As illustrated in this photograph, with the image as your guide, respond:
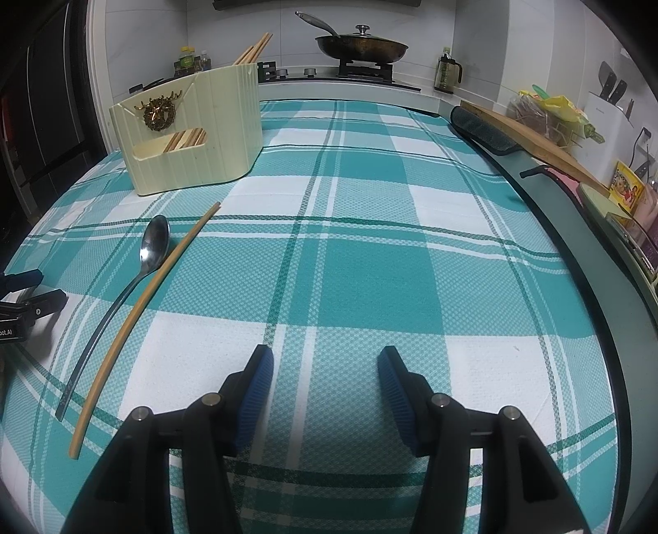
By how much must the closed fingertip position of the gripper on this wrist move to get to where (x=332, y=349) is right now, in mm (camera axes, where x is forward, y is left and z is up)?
(-4, -3, 3)

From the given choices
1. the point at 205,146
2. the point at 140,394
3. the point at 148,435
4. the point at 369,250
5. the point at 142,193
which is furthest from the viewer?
the point at 142,193

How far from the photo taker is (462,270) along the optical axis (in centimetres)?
16.1

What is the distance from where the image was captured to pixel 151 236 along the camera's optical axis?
0.154 metres

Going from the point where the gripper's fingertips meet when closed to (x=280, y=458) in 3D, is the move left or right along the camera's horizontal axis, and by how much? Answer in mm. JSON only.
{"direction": "left", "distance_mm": 21}

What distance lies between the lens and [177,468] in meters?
0.080

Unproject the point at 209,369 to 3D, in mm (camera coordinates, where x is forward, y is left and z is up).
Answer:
(116, 60, -44)

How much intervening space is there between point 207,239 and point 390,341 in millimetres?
149

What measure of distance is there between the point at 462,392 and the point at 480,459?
0.039 m

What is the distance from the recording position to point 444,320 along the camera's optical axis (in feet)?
0.446

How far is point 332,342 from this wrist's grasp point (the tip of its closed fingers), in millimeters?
7

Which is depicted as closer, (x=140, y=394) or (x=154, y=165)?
(x=140, y=394)

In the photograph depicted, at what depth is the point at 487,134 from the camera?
0.983 feet

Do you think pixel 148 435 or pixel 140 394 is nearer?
pixel 148 435

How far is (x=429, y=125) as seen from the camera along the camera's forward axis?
43.3 cm

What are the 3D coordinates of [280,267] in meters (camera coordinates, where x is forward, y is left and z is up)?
(0.161, 0.029, 0.011)

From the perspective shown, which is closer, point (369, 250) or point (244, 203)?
point (369, 250)

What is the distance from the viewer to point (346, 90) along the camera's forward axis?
499 mm

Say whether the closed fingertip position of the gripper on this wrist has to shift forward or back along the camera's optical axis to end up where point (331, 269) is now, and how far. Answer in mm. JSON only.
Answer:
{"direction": "forward", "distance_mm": 31}

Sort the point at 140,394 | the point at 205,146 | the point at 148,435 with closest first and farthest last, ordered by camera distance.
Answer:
the point at 148,435
the point at 140,394
the point at 205,146

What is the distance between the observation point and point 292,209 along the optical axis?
0.202 m

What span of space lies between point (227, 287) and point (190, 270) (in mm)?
36

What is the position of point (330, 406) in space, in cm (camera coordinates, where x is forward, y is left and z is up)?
(10.7, -0.2, -5.6)

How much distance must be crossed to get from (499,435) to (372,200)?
0.200 meters

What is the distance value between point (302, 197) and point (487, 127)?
1.169 ft

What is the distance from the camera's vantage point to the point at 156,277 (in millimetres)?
148

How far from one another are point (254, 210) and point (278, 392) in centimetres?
15.0
